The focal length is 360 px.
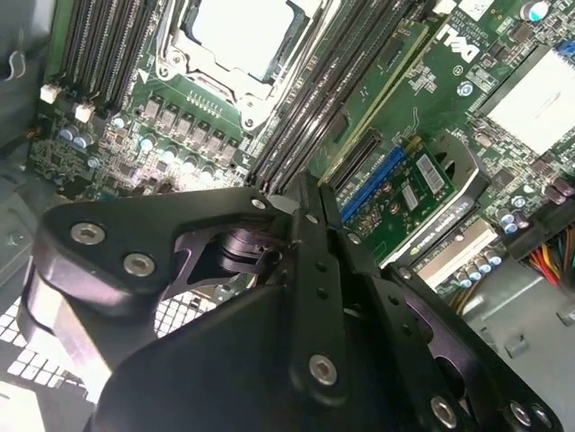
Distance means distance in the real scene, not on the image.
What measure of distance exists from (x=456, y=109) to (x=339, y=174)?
7.7 cm

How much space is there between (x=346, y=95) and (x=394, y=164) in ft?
0.16

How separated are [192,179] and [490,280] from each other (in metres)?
0.23

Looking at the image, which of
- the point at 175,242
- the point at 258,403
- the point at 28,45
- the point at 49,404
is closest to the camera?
the point at 258,403

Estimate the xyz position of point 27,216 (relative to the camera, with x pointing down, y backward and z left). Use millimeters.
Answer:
(2, -203, 149)

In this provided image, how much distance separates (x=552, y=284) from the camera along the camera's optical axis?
222mm

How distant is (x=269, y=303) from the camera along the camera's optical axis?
0.276 ft

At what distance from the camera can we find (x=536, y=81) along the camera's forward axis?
181mm

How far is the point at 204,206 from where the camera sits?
10.2 centimetres

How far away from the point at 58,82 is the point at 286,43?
13.1cm

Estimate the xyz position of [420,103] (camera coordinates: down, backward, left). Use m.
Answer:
(-0.063, -0.203, -0.077)

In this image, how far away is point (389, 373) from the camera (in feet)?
0.25

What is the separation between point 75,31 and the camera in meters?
0.19

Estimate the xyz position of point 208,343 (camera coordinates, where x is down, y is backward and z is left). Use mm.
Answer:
(25, -68, 15)

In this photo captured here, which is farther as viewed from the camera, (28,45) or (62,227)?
(28,45)

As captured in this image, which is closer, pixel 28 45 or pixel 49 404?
pixel 49 404

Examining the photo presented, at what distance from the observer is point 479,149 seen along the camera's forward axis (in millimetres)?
215

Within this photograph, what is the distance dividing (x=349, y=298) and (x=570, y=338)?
176 millimetres

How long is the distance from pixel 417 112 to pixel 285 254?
0.14m

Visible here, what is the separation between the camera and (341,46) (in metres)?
0.19

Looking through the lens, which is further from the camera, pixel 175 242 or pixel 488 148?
pixel 488 148

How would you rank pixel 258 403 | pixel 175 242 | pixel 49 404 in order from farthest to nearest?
pixel 49 404 > pixel 175 242 > pixel 258 403

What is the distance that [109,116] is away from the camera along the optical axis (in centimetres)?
20.7
